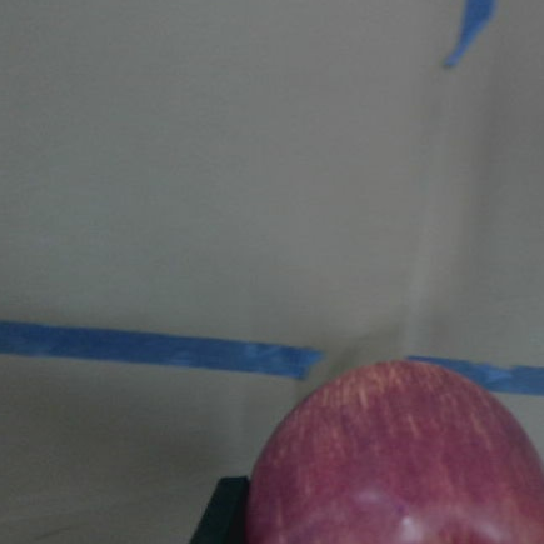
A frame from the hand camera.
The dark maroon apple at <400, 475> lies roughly 4 centimeters from the fingertips.
